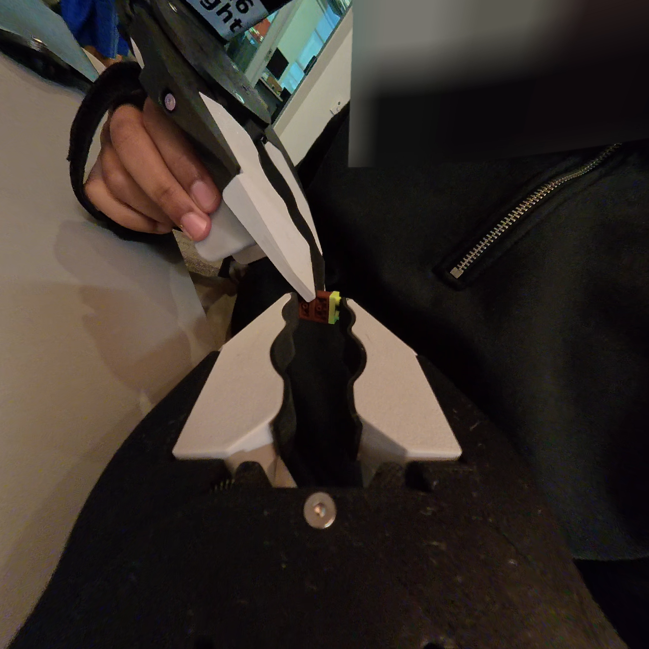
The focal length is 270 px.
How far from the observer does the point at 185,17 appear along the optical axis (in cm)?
13.2

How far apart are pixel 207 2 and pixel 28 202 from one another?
0.15 metres

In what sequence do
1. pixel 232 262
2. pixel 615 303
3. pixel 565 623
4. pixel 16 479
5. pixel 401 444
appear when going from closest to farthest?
1. pixel 565 623
2. pixel 401 444
3. pixel 16 479
4. pixel 615 303
5. pixel 232 262

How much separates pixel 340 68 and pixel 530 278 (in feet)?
9.89

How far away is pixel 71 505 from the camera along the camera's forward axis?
0.312ft

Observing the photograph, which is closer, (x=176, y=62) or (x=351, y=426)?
(x=176, y=62)

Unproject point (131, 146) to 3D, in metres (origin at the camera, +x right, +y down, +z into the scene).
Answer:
(-0.093, -0.086, 0.131)

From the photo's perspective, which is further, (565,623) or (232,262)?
(232,262)

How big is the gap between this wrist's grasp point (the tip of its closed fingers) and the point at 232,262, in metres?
0.16

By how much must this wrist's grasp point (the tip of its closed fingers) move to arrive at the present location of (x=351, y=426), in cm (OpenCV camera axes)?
(1.6, 7.4, 0.8)

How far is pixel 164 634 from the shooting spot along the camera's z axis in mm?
37

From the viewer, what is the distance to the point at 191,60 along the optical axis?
0.391 ft

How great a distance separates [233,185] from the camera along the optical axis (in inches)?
4.65

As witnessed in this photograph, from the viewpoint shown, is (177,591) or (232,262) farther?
(232,262)

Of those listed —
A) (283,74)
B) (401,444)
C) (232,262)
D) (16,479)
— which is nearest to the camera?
(401,444)

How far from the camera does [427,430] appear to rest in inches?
2.70

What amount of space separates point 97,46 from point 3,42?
1792mm

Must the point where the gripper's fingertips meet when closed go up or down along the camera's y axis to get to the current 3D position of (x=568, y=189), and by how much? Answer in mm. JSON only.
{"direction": "up", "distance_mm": 59}

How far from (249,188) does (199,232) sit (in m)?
0.04

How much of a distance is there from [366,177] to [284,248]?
0.379 ft

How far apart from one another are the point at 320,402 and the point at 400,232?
127 mm

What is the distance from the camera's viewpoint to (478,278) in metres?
0.16

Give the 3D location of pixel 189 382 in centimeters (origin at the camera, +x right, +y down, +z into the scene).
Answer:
(-4.1, 1.7, 8.2)

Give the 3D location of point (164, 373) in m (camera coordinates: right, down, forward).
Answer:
(-0.088, 0.027, 0.149)

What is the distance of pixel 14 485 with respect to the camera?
0.09 m

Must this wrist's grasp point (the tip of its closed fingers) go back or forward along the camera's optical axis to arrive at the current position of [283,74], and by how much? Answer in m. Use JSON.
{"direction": "forward", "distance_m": 3.784}

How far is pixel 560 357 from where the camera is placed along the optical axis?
144 millimetres
